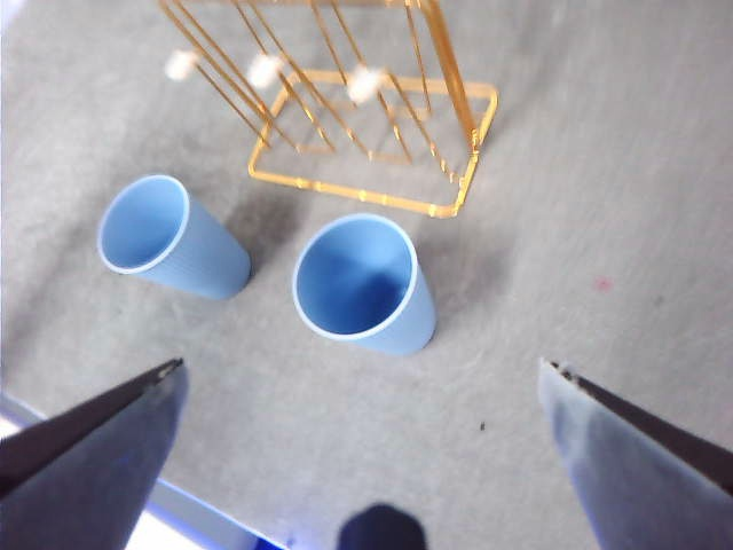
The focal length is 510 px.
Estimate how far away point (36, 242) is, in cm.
58.5
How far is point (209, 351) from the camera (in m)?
0.459
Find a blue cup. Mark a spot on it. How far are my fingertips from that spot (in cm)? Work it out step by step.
Where the fingertips would meet: at (375, 372), depth ≈ 13.4 cm
Blue cup: at (158, 235), depth ≈ 44.9 cm
Forward = object depth - fingertip depth = 44.9 - 13.4 = 31.5 cm
Right of the fingertips ≈ -18.8 cm
Down from the fingertips ≈ -5.9 cm
Straight-line distance = √(forward² + right² + down²) = √(31.5² + (-18.8)² + (-5.9)²) = 37.2 cm
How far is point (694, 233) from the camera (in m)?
0.361
